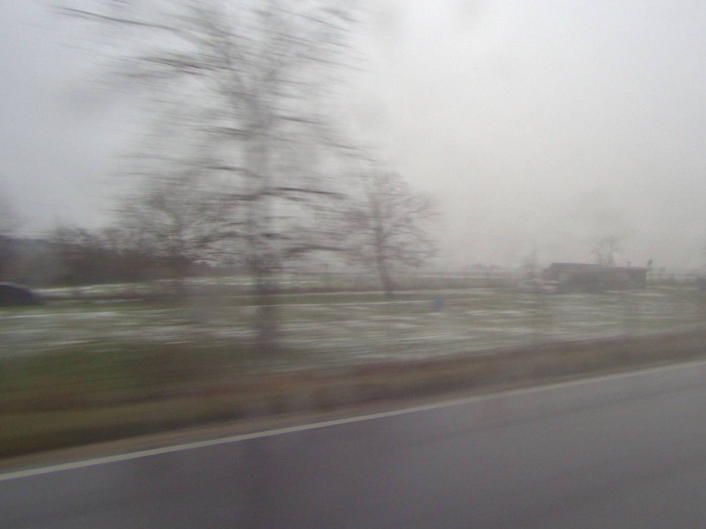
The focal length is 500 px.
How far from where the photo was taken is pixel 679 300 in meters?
15.0

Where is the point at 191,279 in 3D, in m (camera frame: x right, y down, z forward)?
(-2.49, 0.23, 8.04)

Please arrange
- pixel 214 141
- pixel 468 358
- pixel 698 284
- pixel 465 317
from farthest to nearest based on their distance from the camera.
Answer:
pixel 465 317, pixel 698 284, pixel 214 141, pixel 468 358

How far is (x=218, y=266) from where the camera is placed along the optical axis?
12.4m

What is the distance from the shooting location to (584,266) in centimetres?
5641

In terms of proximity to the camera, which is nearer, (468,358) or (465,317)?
(468,358)

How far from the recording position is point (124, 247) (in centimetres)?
1232

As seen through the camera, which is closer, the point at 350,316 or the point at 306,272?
the point at 306,272

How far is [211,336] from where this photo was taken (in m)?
8.51

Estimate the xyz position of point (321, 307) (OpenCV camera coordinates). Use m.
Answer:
(-1.76, 2.33, 28.82)

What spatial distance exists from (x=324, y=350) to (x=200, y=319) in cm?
651

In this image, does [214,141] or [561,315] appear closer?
[214,141]

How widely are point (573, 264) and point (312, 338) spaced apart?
163 feet

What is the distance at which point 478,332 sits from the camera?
17.2 meters

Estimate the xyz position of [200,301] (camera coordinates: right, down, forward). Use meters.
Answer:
(-2.44, 0.57, 8.29)

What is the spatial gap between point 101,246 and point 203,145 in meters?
3.17

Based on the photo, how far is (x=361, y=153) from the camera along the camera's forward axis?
49.7 ft

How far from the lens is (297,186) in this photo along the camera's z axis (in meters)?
14.9

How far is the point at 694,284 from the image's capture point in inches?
619

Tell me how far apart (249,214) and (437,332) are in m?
7.81

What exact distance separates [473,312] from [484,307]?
10.2 ft

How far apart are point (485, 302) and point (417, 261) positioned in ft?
64.3

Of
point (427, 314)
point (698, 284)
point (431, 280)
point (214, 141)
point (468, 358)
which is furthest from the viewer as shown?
point (431, 280)
